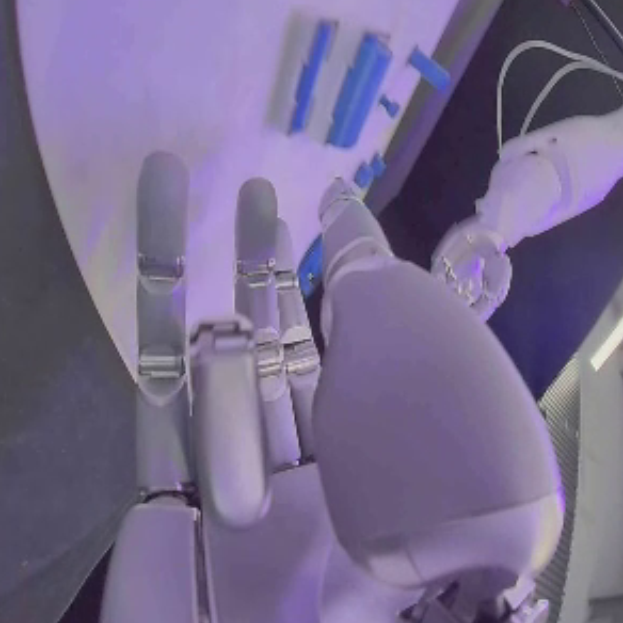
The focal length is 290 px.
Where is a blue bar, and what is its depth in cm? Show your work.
Position in the image: (359, 92)
Opposite edges: (337, 146), (379, 41)
Size in pixels = √((379 − 337)² + (146 − 41)²) = 113 px
True size ≈ 5.9 cm
Distance from the camera = focal length × true size ÷ size in pixels = 290 × 5.9 ÷ 113 = 15.1 cm
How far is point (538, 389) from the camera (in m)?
1.199
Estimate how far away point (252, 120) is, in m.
0.134
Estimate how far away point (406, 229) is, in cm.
105.4
